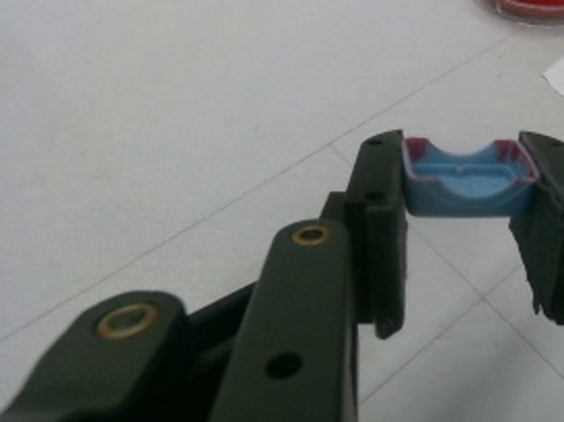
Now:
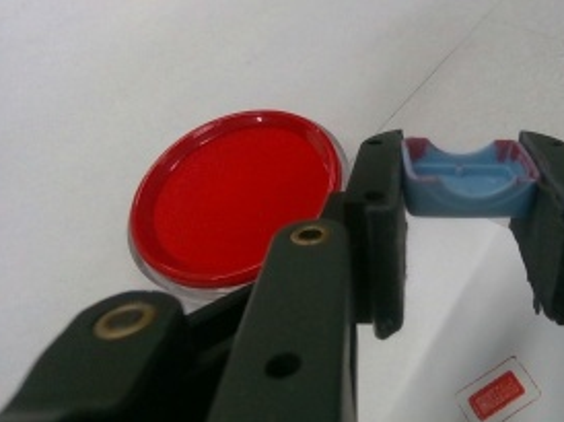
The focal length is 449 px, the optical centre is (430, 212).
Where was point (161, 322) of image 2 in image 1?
on the gripper
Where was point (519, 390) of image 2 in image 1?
out of view
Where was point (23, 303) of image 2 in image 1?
[393, 6]
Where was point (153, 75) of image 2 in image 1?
out of view
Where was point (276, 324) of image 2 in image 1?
on the gripper
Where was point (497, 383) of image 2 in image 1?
out of view
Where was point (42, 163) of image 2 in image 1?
out of view
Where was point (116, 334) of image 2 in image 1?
on the gripper
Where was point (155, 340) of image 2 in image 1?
on the gripper
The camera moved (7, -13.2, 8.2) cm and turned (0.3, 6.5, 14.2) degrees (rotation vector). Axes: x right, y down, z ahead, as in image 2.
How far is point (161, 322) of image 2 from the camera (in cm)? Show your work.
In image 1: it moves with the camera, so can't triangulate
Depth by eye ≈ 5.7 cm
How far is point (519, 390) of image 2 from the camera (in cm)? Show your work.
In image 1: out of view, so can't triangulate
Depth by eye ≈ 12.9 cm
